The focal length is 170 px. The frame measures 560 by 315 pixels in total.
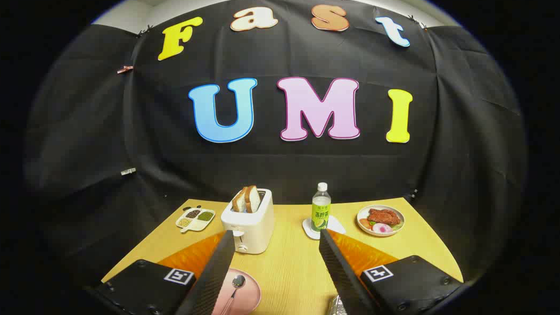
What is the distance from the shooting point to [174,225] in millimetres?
621

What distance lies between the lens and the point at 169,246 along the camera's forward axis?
0.479 meters

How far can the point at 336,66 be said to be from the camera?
0.637m

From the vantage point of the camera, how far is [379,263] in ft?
0.245

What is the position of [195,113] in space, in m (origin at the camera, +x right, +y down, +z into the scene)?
(-0.407, -0.247, 0.749)

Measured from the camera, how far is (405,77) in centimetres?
60.9

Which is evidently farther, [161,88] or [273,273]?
[161,88]

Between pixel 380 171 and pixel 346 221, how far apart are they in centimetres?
35.0

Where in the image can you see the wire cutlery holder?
[336,308]

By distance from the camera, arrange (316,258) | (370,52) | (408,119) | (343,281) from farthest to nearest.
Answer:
(408,119)
(370,52)
(316,258)
(343,281)

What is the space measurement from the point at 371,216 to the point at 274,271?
414 millimetres

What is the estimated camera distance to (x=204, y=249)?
100mm

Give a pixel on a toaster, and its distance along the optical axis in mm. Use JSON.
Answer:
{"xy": [250, 224], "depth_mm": 440}

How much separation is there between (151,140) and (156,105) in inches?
9.14

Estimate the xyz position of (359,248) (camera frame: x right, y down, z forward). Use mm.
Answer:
(57, 74, 99)

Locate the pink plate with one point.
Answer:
(247, 299)

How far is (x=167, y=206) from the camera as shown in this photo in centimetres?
94.5

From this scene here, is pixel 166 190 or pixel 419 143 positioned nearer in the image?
pixel 419 143

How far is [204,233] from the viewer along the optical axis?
589 mm

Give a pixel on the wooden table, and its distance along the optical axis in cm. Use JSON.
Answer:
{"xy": [295, 281], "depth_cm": 35.5}

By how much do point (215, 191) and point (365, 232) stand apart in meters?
0.744
